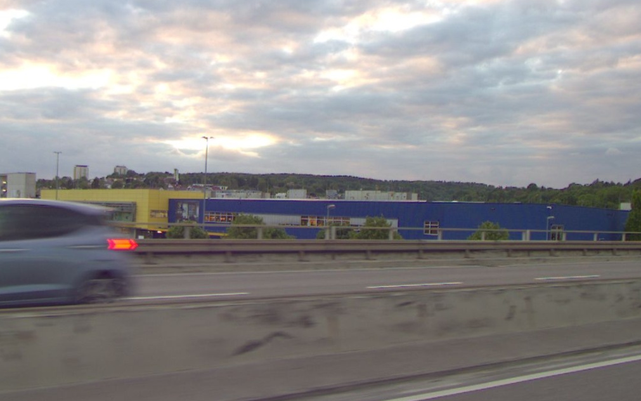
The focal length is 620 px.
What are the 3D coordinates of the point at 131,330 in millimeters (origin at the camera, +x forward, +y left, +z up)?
(5190, 1630, -1084)

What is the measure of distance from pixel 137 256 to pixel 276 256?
10.00m

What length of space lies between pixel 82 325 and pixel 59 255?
2608 millimetres

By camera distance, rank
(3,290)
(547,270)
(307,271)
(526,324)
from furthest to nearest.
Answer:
(547,270) > (307,271) > (526,324) > (3,290)

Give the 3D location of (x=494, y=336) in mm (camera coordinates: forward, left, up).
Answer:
(8140, -2130, -1641)

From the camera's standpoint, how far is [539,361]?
25.0 ft

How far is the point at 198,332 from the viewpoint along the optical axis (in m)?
5.64

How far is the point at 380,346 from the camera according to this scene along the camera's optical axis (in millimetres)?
6996

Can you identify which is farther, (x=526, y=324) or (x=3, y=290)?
(x=526, y=324)

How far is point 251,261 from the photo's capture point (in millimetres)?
17280

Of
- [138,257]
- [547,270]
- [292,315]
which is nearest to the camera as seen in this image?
[292,315]

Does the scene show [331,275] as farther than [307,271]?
No

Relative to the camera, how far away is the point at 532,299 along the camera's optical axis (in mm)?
8933

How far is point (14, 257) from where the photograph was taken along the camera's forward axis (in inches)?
271

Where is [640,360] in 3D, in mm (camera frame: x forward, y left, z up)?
(7948, -3705, -1825)

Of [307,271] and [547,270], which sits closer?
[307,271]

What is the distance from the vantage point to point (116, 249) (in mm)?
7756

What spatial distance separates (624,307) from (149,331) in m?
8.01

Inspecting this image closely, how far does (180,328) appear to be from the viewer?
551 centimetres

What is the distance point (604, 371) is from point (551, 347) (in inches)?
34.4

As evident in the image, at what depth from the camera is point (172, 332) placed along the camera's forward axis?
5458mm

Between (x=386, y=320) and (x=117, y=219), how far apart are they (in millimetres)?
4085

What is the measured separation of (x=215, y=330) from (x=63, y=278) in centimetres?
265
